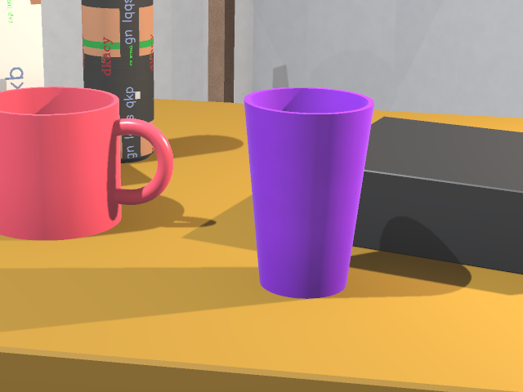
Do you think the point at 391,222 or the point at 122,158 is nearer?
the point at 391,222

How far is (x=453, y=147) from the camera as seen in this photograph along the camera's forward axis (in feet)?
2.257

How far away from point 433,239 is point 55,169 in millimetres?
225

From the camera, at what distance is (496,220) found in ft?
1.990

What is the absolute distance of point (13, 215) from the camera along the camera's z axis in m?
0.647

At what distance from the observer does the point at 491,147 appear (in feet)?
2.264

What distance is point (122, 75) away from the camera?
79.5 centimetres

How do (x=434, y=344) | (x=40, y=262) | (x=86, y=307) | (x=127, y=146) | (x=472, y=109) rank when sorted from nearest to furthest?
(x=434, y=344)
(x=86, y=307)
(x=40, y=262)
(x=127, y=146)
(x=472, y=109)

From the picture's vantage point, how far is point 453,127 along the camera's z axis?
2.429ft

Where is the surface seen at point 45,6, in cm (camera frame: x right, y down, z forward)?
(-75.4, -66.3, 375.9)

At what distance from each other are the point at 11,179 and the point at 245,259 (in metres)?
0.148

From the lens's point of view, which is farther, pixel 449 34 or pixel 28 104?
pixel 449 34

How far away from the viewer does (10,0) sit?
0.687 m

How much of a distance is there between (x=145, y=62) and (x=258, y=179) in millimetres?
275

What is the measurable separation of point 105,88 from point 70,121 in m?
0.171

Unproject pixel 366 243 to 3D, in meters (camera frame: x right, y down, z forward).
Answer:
(0.063, 0.029, 0.644)

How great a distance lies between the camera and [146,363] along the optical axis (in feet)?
1.623
